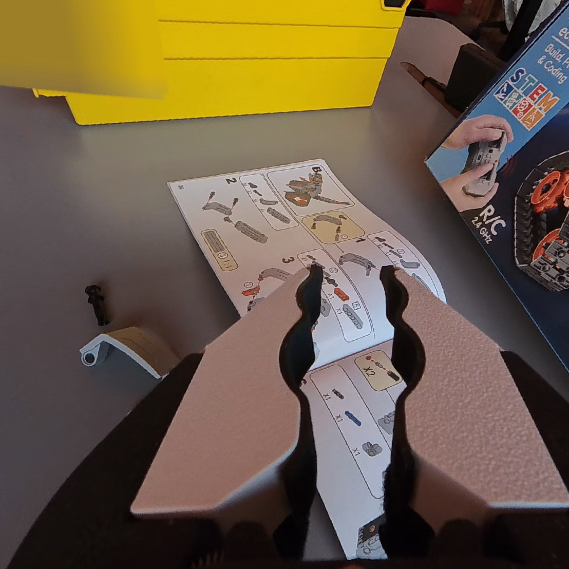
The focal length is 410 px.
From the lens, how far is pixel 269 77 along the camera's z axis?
0.37m

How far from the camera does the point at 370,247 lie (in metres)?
0.27

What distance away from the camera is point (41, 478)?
187 millimetres

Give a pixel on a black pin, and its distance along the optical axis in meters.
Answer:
(97,301), 0.242 meters

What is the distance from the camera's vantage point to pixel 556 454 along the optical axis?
0.203ft

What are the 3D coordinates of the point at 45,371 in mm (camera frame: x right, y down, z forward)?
(-109, 43, 220)

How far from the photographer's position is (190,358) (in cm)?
9.9

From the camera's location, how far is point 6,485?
0.611 ft

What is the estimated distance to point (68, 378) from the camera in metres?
0.22

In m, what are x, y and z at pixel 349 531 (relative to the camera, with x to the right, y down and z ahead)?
(0.029, 0.106, 0.168)

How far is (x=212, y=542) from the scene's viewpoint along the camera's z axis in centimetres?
6.4

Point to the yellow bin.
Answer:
(272, 48)

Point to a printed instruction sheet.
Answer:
(294, 219)
